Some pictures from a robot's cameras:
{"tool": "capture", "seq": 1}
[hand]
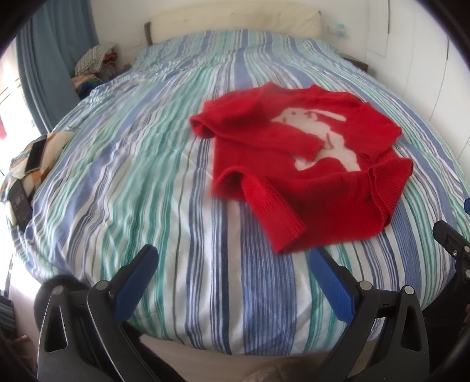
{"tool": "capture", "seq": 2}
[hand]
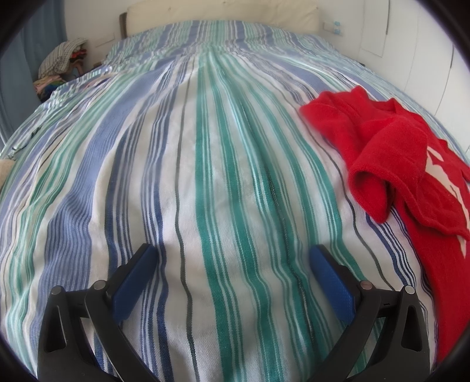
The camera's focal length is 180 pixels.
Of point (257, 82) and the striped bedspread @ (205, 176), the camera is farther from point (257, 82).
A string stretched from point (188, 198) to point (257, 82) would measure 9 inches.
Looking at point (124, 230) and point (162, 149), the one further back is point (162, 149).
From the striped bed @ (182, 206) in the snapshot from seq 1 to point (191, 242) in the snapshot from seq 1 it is 2 inches.
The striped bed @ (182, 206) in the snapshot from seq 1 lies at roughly 8 inches from the camera.
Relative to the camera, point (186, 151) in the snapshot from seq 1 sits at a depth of 11 inches.
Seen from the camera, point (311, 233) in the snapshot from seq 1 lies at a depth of 7 inches.
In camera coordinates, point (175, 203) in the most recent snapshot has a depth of 4 inches.
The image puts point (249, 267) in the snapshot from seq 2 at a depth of 3 inches.
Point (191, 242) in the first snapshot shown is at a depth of 7 inches.
